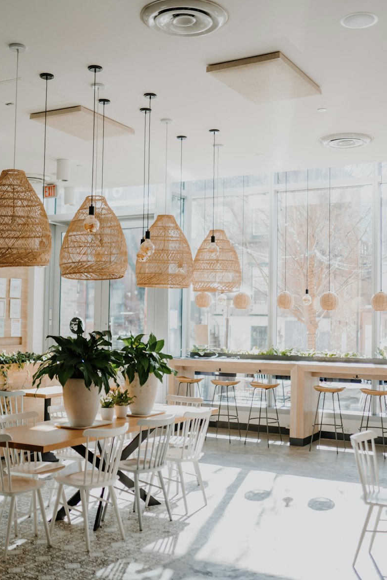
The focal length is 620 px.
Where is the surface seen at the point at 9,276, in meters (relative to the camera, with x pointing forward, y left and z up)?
(10.59, 3.16, 0.24)

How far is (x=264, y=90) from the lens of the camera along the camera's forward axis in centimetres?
512

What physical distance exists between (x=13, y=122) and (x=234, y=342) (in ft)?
18.0

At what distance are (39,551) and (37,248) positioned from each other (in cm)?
224

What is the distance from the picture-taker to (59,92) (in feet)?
18.0

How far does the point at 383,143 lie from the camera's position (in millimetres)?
6936

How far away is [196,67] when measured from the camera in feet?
16.0

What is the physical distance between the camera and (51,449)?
442cm

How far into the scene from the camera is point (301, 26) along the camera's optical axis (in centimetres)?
415

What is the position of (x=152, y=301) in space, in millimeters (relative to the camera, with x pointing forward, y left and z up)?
(10342, 693, -185)

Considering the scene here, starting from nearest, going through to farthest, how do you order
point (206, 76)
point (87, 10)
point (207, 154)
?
1. point (87, 10)
2. point (206, 76)
3. point (207, 154)

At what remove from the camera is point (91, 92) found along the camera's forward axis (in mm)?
5463

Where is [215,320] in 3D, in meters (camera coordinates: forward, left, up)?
(10.58, -0.37, -0.53)

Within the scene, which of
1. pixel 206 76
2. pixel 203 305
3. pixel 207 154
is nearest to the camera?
pixel 206 76

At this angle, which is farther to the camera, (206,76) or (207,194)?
(207,194)

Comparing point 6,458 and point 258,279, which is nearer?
point 6,458

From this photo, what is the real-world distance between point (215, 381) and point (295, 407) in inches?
49.9

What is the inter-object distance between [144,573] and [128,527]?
100 centimetres

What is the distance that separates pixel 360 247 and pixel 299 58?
17.7 feet

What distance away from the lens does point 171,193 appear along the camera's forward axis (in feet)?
34.1

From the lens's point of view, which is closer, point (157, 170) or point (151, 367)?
point (151, 367)

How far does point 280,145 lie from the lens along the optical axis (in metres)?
7.10

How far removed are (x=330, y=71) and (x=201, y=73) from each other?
103 centimetres
